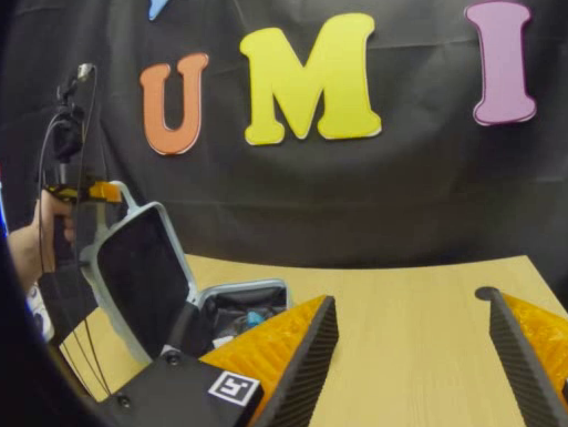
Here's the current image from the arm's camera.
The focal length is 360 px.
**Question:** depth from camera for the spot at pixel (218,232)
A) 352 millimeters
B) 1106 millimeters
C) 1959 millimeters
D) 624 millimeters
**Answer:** B)

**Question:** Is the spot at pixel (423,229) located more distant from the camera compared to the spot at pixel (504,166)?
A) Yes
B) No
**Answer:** A)

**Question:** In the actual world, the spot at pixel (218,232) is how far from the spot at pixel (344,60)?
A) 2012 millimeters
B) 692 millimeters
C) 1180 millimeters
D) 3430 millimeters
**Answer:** B)

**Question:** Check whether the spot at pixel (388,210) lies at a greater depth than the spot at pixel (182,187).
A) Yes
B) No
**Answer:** B)

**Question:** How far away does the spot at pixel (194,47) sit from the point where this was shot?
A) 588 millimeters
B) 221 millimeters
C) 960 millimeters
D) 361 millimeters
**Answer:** C)

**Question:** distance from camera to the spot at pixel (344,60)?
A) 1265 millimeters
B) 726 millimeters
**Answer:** B)

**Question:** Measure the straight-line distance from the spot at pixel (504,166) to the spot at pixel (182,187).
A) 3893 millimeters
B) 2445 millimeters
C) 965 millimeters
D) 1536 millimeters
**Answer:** C)

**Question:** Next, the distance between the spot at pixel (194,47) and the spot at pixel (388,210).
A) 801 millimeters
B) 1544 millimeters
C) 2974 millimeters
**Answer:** A)

